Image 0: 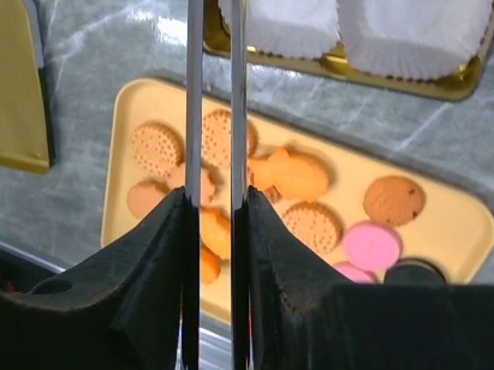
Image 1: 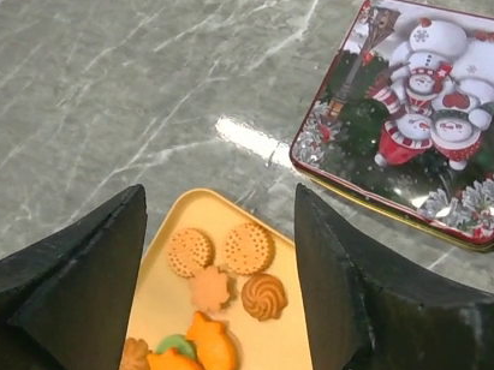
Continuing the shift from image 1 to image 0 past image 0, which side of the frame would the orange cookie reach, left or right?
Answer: right
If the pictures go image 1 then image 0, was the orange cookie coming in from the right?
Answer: no
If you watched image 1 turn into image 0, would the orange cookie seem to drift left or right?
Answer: right
